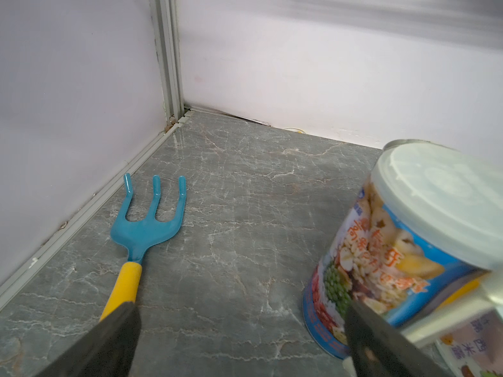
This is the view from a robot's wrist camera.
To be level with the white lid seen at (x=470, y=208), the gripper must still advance 0.9 cm.
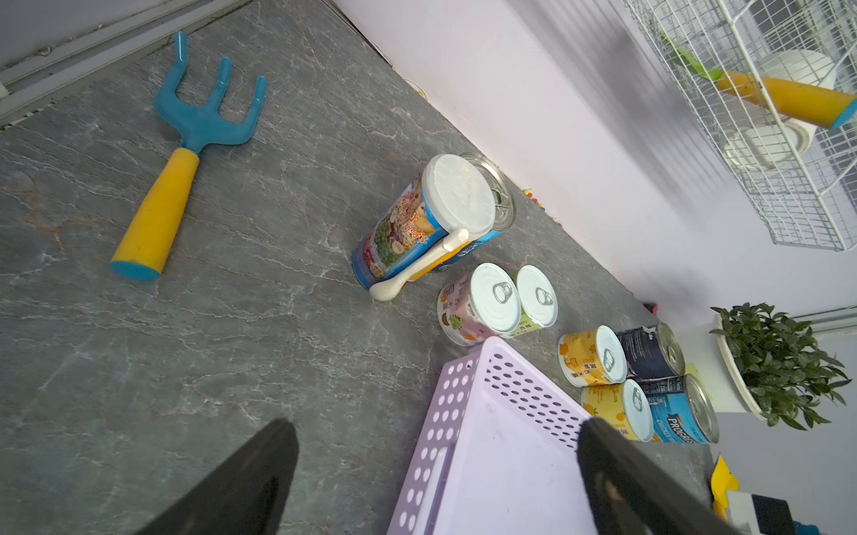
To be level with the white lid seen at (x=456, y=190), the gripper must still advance 15.7 cm.
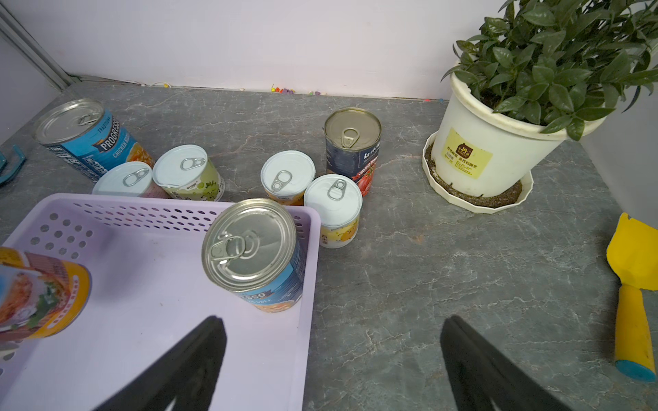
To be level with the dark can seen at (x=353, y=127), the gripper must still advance 24.3 cm.
